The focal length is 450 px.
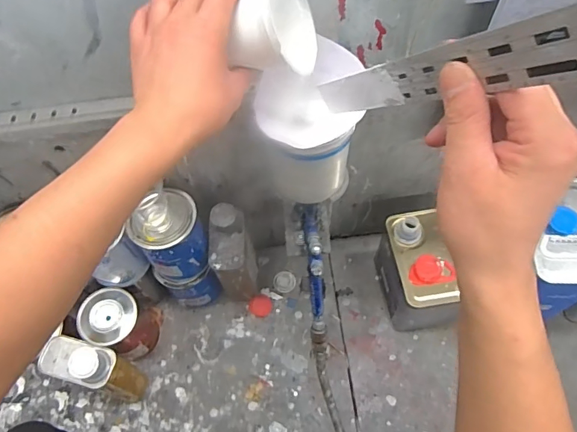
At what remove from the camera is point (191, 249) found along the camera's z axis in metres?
0.72

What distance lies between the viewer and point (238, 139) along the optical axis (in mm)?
692

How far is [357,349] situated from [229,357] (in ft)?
0.80

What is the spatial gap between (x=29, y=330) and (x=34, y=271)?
39mm

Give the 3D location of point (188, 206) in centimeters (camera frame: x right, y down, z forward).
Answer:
(-15.5, -1.4, 69.6)

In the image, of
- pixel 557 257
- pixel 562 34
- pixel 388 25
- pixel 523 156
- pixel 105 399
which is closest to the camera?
pixel 562 34

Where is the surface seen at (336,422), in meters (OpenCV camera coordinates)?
(0.078, 0.332, 0.703)

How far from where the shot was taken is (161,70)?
0.34m

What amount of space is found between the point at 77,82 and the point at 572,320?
914mm

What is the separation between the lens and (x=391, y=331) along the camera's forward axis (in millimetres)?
855

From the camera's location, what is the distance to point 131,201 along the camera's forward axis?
1.066 ft

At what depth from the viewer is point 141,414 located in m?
0.81

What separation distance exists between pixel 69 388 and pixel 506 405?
2.696 ft

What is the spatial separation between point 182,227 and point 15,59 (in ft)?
0.98

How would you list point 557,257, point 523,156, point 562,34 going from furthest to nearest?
point 557,257 > point 523,156 > point 562,34

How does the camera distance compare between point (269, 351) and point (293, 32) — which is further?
point (269, 351)

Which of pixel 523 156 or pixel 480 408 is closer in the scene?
pixel 523 156

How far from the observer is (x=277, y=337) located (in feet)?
2.83

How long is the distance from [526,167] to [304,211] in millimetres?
364

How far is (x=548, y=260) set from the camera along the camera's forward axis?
627mm

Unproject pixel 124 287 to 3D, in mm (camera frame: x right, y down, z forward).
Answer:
(-288, 127, 777)

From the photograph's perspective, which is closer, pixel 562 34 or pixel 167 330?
pixel 562 34

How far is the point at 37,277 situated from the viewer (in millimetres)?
278
